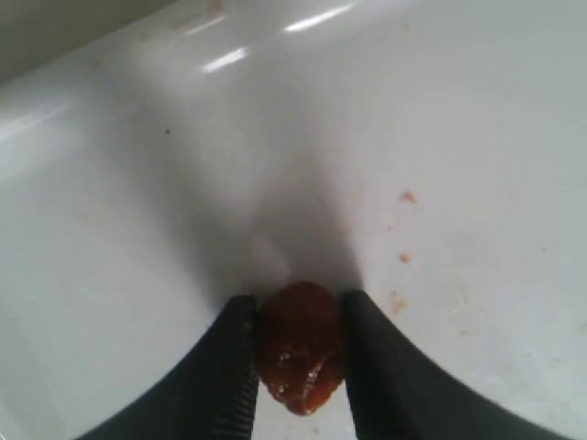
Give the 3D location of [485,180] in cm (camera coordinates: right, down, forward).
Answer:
(4.8, -0.5, 11.4)

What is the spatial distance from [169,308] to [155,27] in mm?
72

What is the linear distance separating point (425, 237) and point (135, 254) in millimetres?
76

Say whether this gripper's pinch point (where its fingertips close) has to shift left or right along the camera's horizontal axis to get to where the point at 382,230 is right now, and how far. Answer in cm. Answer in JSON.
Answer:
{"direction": "right", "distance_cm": 2.2}

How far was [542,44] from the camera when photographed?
106mm

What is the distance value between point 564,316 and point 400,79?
3.05 inches

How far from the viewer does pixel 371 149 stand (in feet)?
0.369

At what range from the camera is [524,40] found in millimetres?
106

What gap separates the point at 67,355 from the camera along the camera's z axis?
0.128m

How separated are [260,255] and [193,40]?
55 millimetres

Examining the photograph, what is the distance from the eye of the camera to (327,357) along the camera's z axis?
10.2 cm

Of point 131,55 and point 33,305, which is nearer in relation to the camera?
point 131,55

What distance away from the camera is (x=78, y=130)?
0.111 metres

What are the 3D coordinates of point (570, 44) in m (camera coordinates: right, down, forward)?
(0.064, -0.036, 0.105)

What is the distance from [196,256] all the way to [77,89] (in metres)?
0.050

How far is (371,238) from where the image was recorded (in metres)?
0.118

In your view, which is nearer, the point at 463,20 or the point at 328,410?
the point at 463,20

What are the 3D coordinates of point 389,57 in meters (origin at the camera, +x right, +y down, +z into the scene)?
(0.023, -0.034, 0.107)

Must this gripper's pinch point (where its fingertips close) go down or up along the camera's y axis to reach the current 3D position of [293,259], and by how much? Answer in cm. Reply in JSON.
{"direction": "up", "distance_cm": 1.8}

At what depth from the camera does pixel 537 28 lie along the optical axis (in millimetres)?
105

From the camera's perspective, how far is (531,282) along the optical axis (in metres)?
0.120

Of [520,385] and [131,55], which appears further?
[520,385]

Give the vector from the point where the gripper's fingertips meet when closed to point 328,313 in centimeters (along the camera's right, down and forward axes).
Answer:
(0.7, -0.8, -1.4)

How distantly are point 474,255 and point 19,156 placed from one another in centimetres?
11.8

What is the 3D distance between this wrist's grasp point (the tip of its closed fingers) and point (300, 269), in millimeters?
16
